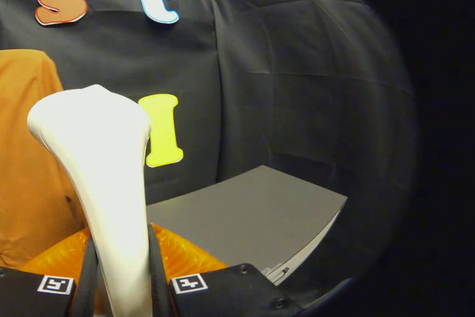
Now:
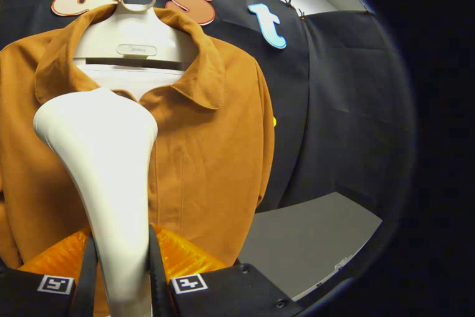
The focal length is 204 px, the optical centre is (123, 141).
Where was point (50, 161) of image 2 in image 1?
out of view
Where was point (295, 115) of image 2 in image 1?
[204, 88]
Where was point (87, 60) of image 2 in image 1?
out of view
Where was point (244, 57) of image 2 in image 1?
[21, 61]
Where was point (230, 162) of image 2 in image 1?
[9, 166]
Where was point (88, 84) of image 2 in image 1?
out of view
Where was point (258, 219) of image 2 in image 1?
hidden
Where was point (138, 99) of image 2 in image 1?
out of view
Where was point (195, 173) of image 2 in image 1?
out of view
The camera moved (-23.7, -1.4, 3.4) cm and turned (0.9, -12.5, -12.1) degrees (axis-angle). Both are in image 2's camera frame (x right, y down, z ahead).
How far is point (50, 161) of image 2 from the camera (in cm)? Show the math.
In image 1: out of view, so can't triangulate
Depth ≈ 21.2 cm
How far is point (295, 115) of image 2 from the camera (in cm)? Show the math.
In image 1: (204, 88)
Lens distortion: too large to triangulate
Depth ≈ 70.6 cm
